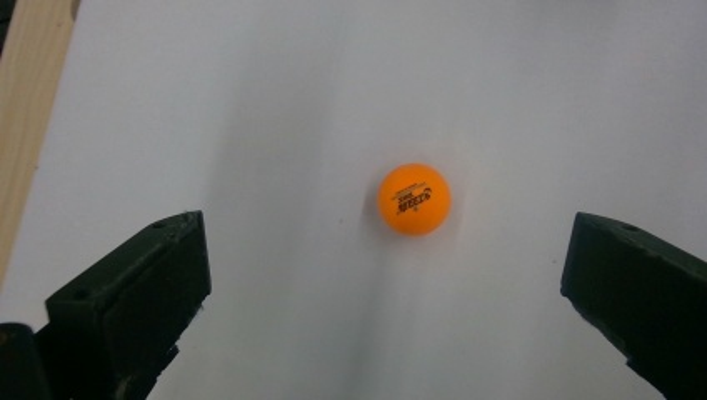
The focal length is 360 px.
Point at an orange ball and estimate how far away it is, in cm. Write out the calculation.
Position in the image: (414, 192)
Opposite edges: (379, 199), (451, 199)
Apparent size = 451 - 379 = 72 px
Physical size ≈ 3.8 cm
Depth = focal length * physical size / apparent size = 360 * 3.8 / 72 = 19.0 cm
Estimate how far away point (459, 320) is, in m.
0.212
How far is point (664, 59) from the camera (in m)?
0.207
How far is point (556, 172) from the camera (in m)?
0.211
